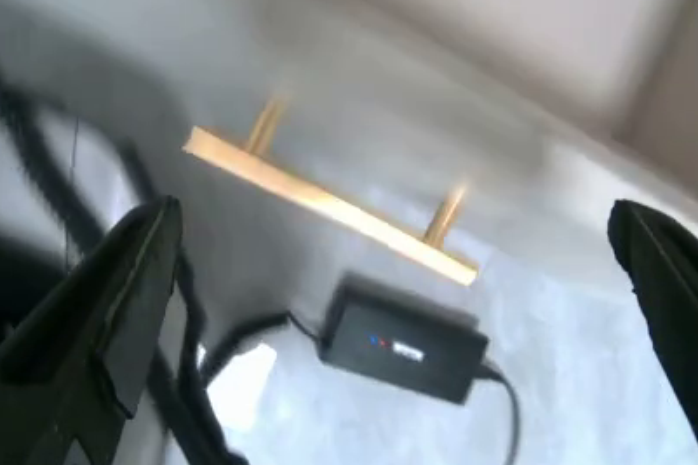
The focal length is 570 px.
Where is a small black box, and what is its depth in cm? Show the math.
Location: (404, 342)
Edges: (326, 315), (480, 366)
Apparent size = √((480 - 326)² + (366 - 315)²) = 162 px
Actual size ≈ 23.7 cm
Distance from the camera = focal length × actual size / apparent size = 570 × 23.7 / 162 = 83.4 cm
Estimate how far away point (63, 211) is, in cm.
42.7
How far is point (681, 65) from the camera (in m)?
0.35
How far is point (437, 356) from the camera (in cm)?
80.5
